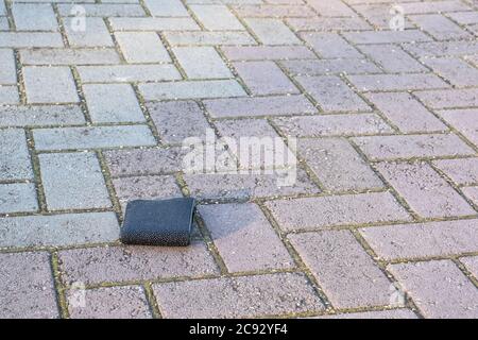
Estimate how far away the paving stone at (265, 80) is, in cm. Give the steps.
Opposite edges: (233, 63), (297, 92)
Actual span ≈ 33.0 cm
Span in the image = √((297 − 233)² + (92 − 63)²) = 70 px
Focal length ≈ 820 px
Depth = focal length × actual span ÷ span in the image = 820 × 33.0 ÷ 70 = 386.6 cm
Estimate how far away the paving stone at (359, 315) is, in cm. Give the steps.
Opposite edges: (313, 317), (417, 317)
Actual span ≈ 28.9 cm
Span in the image = 417 − 313 = 104 px
Depth = focal length × actual span ÷ span in the image = 820 × 28.9 ÷ 104 = 227.9 cm
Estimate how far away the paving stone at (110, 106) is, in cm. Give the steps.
Opposite edges: (82, 85), (144, 120)
Actual span ≈ 29.9 cm
Span in the image = √((144 − 82)² + (120 − 85)²) = 71 px
Depth = focal length × actual span ÷ span in the image = 820 × 29.9 ÷ 71 = 345.3 cm
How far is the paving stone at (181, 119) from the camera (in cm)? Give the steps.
Opposite edges: (153, 122), (208, 122)
Actual span ≈ 22.4 cm
Span in the image = 208 − 153 = 55 px
Depth = focal length × actual span ÷ span in the image = 820 × 22.4 ÷ 55 = 334.0 cm
